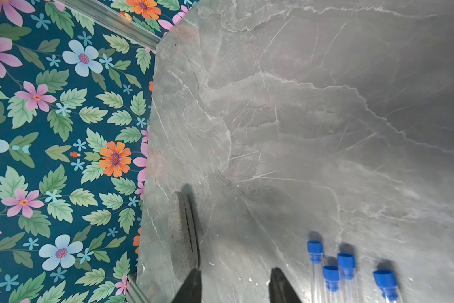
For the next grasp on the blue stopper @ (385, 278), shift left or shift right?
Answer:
right
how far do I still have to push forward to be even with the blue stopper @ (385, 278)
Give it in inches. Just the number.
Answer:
1.9
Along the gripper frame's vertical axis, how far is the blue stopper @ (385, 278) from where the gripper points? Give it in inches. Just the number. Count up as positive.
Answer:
-2.6
